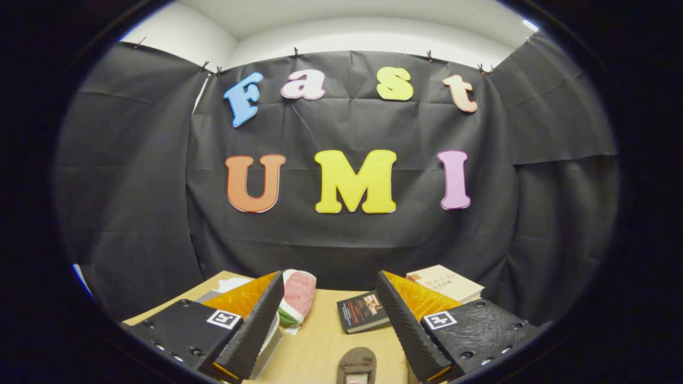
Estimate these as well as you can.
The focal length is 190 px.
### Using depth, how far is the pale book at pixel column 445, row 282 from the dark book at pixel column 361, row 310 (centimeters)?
28.7

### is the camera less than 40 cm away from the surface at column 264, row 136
no

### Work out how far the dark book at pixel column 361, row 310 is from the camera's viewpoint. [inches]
18.9

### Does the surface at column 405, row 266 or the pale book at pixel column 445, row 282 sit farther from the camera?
surface at column 405, row 266

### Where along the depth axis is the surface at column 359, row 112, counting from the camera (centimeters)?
81.2

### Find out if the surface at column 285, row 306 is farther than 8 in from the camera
yes

